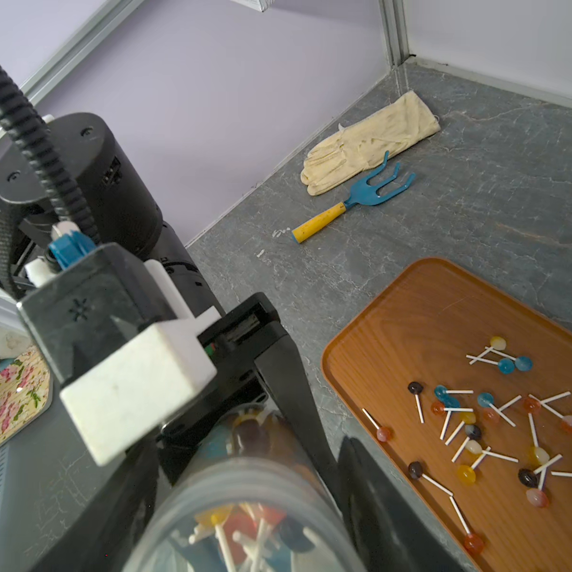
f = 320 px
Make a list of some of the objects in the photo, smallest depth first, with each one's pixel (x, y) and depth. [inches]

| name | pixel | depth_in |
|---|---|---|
| lollipop | [474, 544] | 11.7 |
| lollipop | [466, 474] | 12.6 |
| cream glove | [359, 147] | 24.1 |

